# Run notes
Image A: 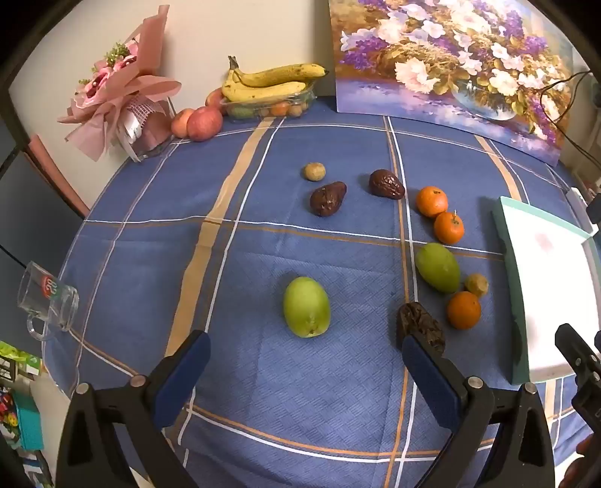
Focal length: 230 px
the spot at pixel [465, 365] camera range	158mm
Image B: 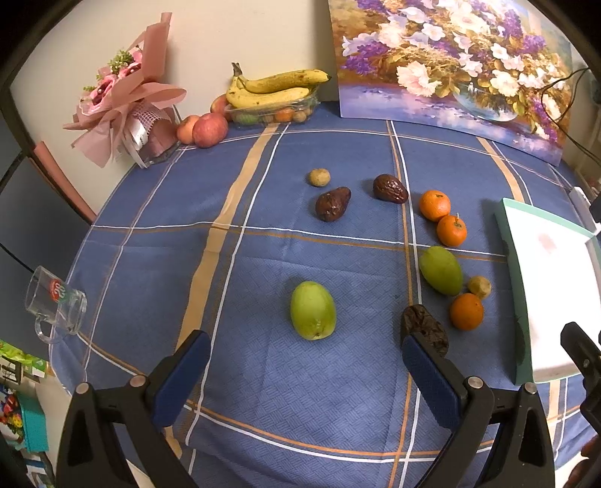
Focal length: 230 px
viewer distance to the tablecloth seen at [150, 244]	287mm
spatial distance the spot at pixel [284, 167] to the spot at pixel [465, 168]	283mm
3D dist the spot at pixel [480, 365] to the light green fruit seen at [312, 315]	172mm
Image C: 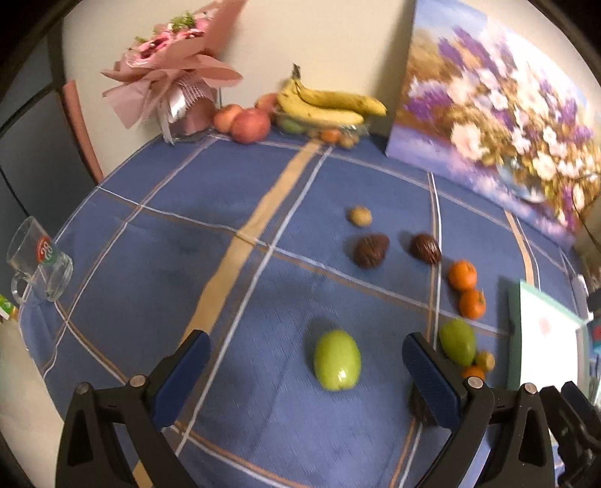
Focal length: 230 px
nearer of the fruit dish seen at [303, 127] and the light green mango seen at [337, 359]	the light green mango
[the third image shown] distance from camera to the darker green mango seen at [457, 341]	172mm
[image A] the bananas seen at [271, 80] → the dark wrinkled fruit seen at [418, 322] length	462mm
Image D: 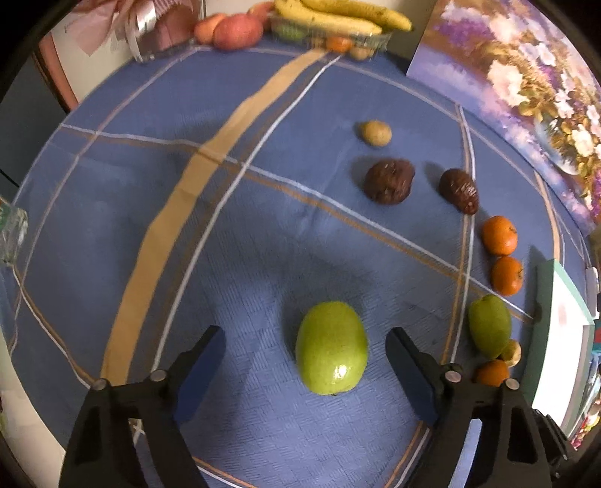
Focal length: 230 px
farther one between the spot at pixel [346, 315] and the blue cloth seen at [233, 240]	the blue cloth seen at [233, 240]
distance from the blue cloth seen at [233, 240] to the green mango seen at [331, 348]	89mm
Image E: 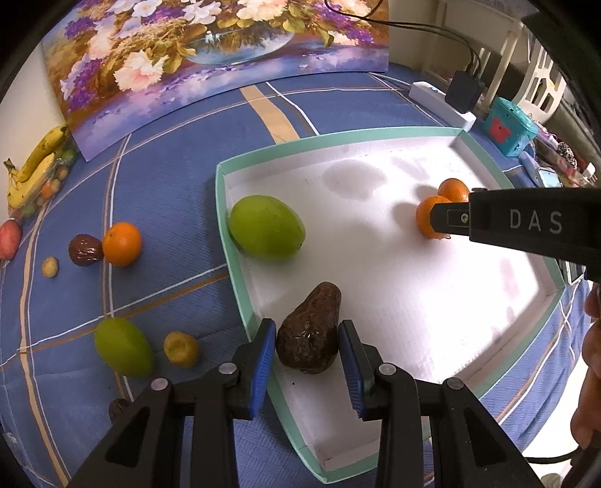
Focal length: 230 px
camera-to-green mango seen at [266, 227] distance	132mm
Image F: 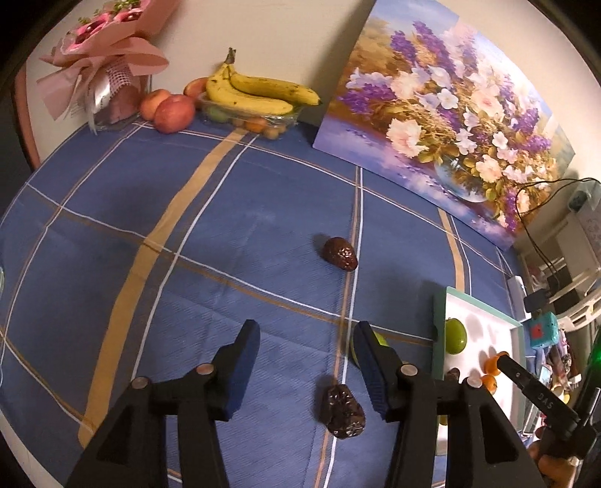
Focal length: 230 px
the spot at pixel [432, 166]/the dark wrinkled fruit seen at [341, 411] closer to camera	the dark wrinkled fruit seen at [341, 411]
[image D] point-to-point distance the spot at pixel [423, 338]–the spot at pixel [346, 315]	73mm
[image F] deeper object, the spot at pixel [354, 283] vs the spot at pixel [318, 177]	the spot at pixel [318, 177]
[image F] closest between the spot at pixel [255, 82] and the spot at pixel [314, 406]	the spot at pixel [314, 406]
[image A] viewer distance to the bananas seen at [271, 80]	336mm
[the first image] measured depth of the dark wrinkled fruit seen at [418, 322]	165mm
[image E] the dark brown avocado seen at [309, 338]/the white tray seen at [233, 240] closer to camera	the dark brown avocado
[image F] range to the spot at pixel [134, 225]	212mm
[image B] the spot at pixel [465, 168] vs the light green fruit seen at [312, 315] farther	the spot at pixel [465, 168]
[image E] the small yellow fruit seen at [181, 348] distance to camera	117mm
